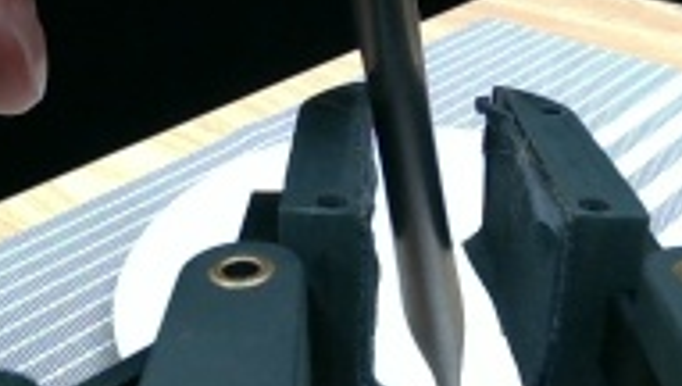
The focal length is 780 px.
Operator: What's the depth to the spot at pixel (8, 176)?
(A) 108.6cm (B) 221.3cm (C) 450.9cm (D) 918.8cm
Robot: A
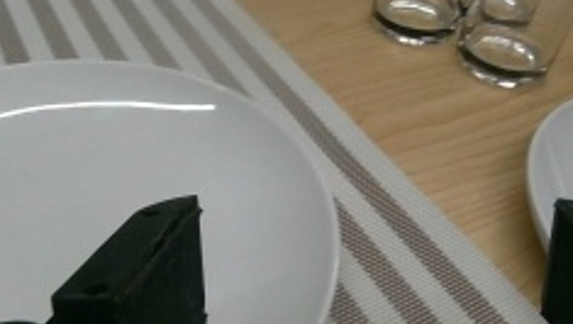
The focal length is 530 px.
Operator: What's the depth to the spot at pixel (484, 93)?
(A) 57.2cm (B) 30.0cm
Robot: B
